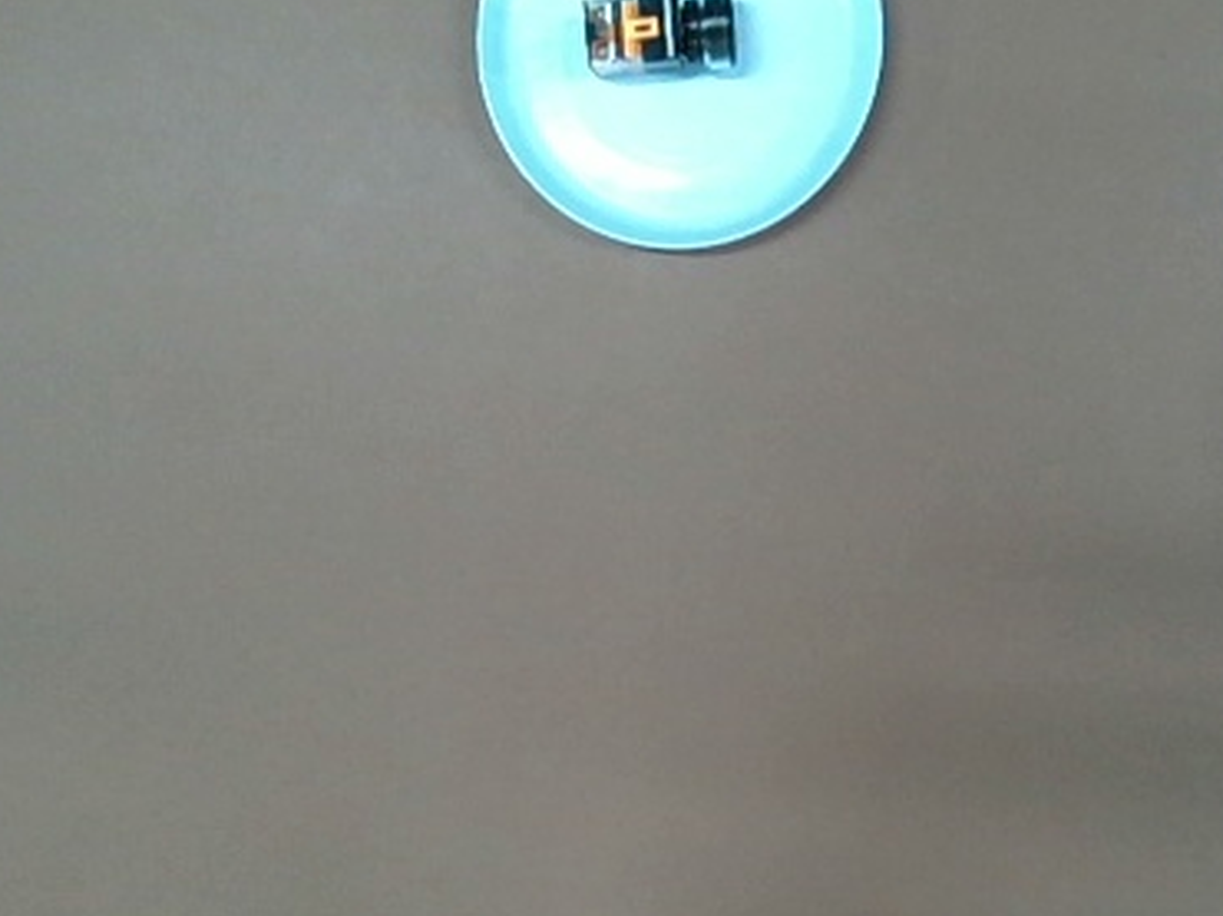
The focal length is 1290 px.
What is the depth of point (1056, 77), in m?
0.59
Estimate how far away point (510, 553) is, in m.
0.64
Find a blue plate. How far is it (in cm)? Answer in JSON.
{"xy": [666, 163], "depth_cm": 60.2}
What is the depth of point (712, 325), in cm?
61.8
